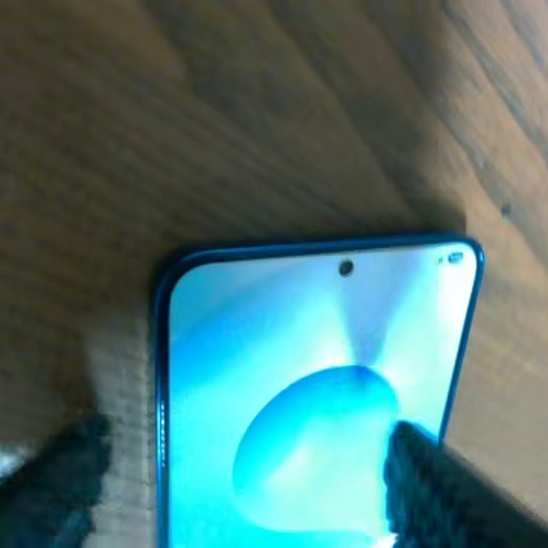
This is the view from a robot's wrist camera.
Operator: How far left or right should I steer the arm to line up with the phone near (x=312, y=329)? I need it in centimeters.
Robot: 1.5 centimeters to the right
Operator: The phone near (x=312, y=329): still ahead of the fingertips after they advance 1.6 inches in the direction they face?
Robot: Nope
